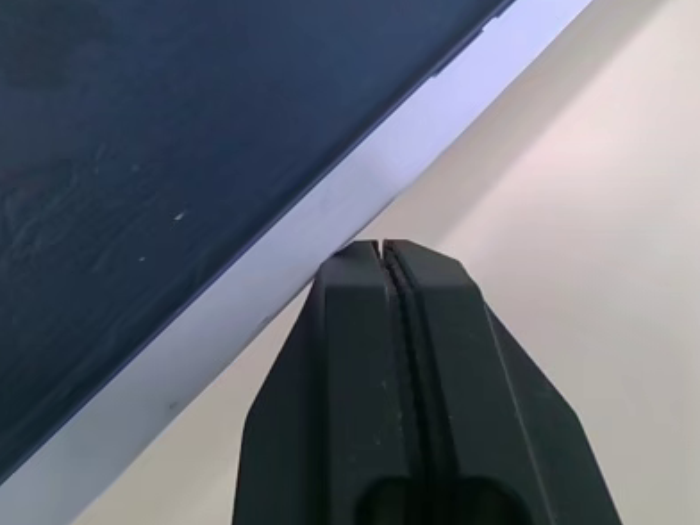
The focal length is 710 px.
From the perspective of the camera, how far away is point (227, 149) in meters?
0.091

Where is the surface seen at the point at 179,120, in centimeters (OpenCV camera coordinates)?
(-2.2, -1.8, 8.9)

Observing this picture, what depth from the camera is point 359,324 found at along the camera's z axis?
7.5 cm

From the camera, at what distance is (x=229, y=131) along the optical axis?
0.298ft

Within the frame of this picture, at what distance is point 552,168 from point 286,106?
0.063 m

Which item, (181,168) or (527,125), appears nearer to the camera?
(181,168)

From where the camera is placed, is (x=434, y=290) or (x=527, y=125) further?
(x=527, y=125)

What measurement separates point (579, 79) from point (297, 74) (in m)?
0.069

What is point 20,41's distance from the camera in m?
0.085

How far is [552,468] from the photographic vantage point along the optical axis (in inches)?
2.49

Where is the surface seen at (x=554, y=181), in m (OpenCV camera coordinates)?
(0.039, -0.016, 0.135)

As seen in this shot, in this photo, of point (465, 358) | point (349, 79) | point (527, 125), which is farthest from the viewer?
point (527, 125)

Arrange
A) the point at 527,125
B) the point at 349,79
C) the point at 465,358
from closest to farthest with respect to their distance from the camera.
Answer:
the point at 465,358, the point at 349,79, the point at 527,125

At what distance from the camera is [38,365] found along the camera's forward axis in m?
0.084

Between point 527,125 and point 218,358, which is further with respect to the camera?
point 527,125

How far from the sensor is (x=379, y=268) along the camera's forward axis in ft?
0.291

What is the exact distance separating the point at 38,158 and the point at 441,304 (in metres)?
0.052

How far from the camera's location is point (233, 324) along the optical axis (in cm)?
9.1

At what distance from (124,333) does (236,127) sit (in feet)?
0.098

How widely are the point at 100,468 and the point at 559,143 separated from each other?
0.324 feet

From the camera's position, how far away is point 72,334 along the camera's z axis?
85 mm

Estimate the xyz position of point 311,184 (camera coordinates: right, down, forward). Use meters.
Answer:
(-0.005, -0.010, 0.094)
